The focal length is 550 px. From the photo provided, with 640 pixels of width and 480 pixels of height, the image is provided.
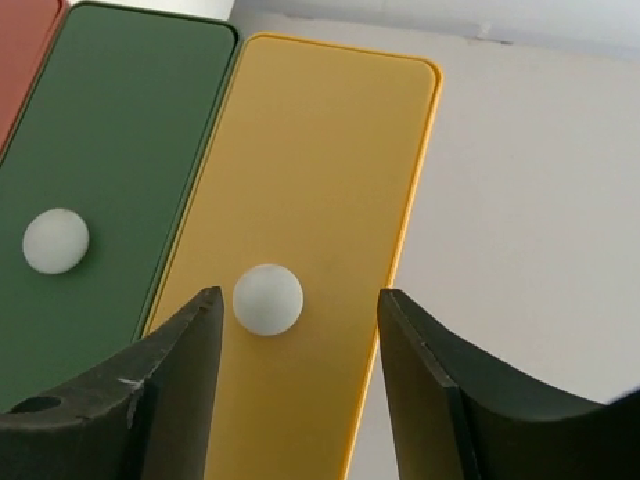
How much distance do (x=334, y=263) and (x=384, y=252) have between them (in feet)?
0.052

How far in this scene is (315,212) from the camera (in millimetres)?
173

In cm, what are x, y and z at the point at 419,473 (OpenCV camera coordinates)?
(1.7, 4.1, 9.8)

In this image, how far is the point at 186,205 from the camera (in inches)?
6.95

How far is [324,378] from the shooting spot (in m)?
0.162

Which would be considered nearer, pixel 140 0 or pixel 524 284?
pixel 140 0

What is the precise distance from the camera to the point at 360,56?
0.183 m

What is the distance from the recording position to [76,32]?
0.640ft

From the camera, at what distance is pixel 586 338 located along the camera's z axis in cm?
52.9

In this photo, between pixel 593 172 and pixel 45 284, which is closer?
pixel 45 284

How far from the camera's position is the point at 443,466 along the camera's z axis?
0.081 metres

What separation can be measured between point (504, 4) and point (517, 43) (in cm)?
6.1

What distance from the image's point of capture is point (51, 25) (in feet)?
0.646

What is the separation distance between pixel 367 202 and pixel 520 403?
0.109 meters

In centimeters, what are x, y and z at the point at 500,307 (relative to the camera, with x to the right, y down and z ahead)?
(17.8, 6.6, 54.4)

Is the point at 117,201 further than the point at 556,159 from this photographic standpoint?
No

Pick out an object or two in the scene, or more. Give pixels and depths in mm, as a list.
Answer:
- yellow drawer (334, 152): 177 mm
